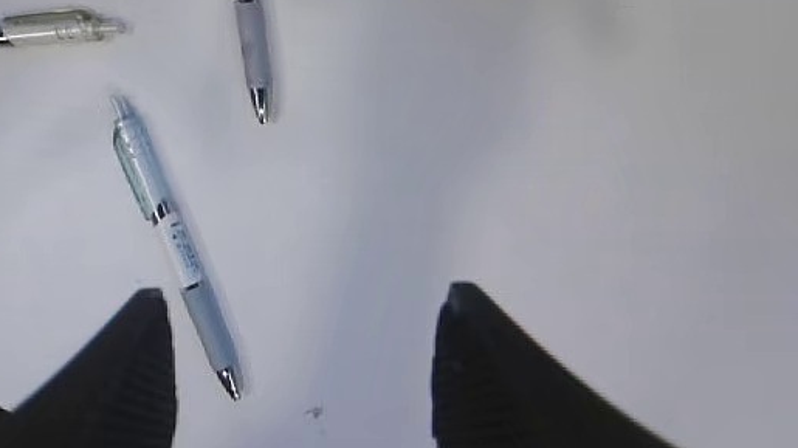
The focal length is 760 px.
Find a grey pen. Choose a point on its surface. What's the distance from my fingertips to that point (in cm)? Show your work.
Where the fingertips would meet: pixel (297, 307), depth ≈ 12.1 cm
Grey pen: pixel (132, 141), depth ≈ 35.0 cm
Ahead = object depth − fingertip depth = 35.0 − 12.1 = 22.9 cm
Right of the fingertips ≈ -7.8 cm
Down from the fingertips ≈ -2.8 cm
Straight-line distance = √(ahead² + right² + down²) = √(22.9² + (-7.8)² + (-2.8)²) = 24.4 cm
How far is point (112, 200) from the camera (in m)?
0.362
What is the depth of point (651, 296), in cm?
31.8
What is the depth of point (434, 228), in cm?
33.4
